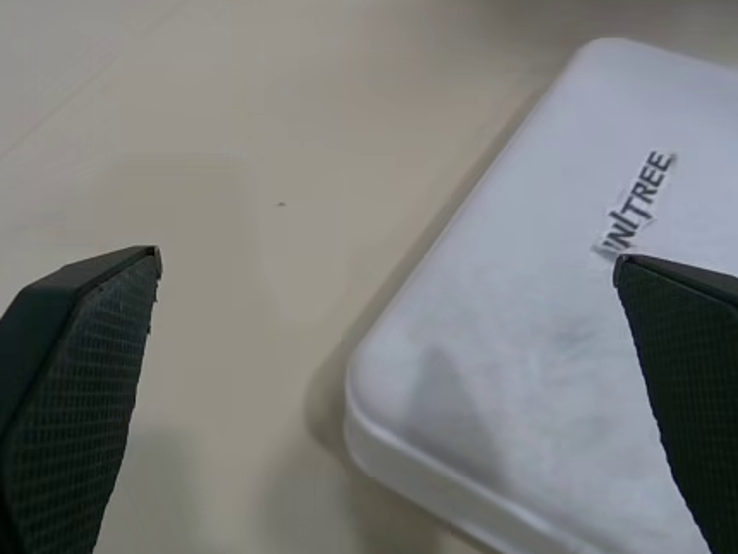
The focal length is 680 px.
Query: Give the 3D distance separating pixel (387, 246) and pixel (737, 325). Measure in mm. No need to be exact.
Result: 142 mm
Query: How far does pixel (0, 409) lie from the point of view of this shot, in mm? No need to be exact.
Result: 60 mm
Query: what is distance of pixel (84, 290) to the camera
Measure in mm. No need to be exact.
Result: 77 mm
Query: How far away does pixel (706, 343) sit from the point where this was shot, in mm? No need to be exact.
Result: 81 mm
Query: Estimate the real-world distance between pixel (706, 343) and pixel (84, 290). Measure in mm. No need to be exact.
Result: 73 mm
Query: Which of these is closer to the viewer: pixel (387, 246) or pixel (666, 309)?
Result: pixel (666, 309)
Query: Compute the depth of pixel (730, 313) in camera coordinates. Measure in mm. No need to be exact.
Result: 76 mm
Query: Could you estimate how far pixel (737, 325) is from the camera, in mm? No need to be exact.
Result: 75 mm
